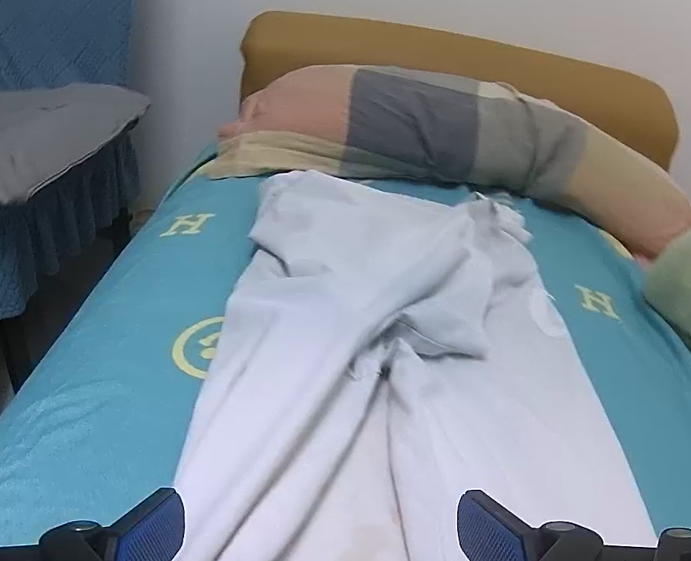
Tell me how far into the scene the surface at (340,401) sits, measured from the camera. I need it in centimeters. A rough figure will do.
31 cm
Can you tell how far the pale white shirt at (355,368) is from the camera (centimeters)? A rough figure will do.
33 cm
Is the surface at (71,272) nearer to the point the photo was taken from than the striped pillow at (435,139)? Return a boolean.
false
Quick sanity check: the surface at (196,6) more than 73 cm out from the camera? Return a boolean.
true
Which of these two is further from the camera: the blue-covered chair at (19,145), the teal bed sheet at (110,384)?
the blue-covered chair
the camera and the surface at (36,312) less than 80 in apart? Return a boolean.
true
